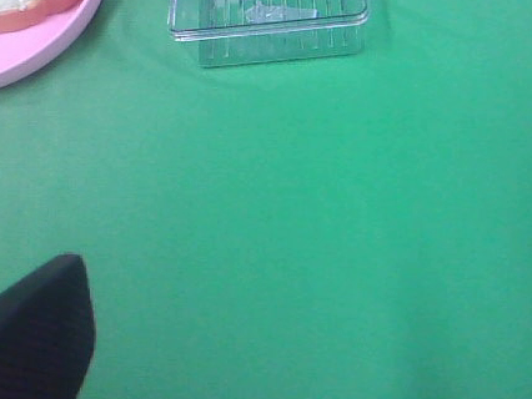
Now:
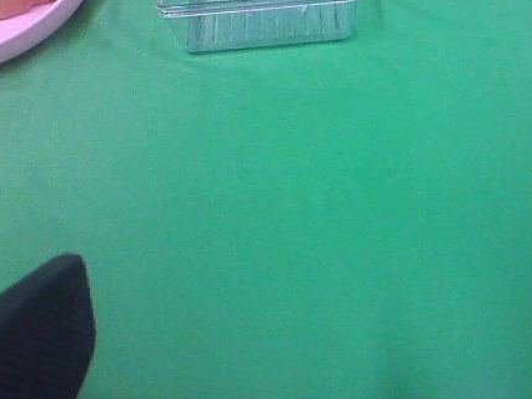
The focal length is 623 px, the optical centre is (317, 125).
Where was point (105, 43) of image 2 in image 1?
[119, 55]
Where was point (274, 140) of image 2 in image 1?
[285, 158]
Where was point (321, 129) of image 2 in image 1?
[330, 146]
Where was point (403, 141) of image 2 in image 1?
[409, 160]
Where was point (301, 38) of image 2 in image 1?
[310, 51]
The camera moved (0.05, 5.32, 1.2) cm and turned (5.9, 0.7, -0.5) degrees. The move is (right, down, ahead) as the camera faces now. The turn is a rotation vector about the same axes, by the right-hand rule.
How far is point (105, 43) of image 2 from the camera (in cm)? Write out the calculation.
Same point in image 1: (119, 55)
Lens distortion: small
Corrected for the turn = (119, 55) rotated by (-5.9, -0.7, 0.5) degrees = (112, 118)
Disparity in y = 118 − 43 = 75 px
Pixels from centre = 118 − 125 = -7 px
Depth = (focal length × move down − pixels from centre × move ahead) / disparity = (623 × 5.32 − (-7) × 1.2) / 75 = (3314.36 − (-8.4)) / 75 = 3322.76 / 75 = 44.3 cm
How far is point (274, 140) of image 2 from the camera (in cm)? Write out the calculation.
Same point in image 1: (285, 158)
Lens distortion: small
Corrected for the turn = (285, 158) rotated by (-5.9, -0.7, 0.5) degrees = (276, 223)
Disparity in y = 223 − 140 = 83 px
Pixels from centre = 223 − 125 = 98 px
Depth = (focal length × move down − pixels from centre × move ahead) / disparity = (623 × 5.32 − 98 × 1.2) / 83 = (3314.36 − 117.6) / 83 = 3196.76 / 83 = 38.5 cm
